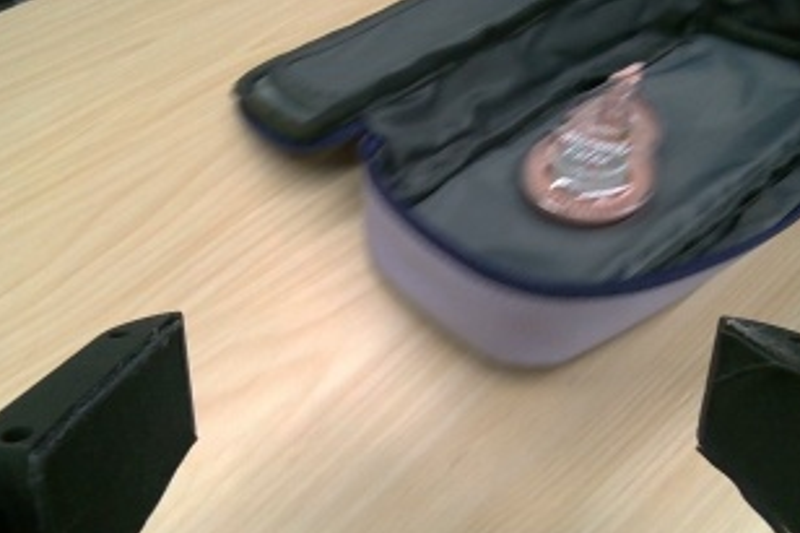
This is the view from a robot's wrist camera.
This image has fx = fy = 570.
**Question:** Any idea how wide the pink correction tape is? Use cm. Format: JSON
**Answer:** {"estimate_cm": 4.8}

